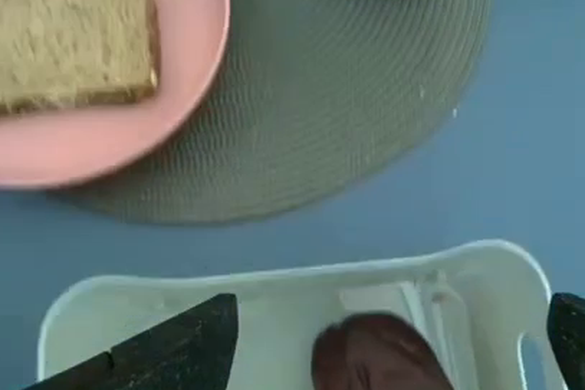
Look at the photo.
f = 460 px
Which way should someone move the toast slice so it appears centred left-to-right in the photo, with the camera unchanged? right
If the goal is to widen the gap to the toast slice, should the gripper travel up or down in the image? down
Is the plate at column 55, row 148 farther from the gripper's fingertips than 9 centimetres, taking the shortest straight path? yes
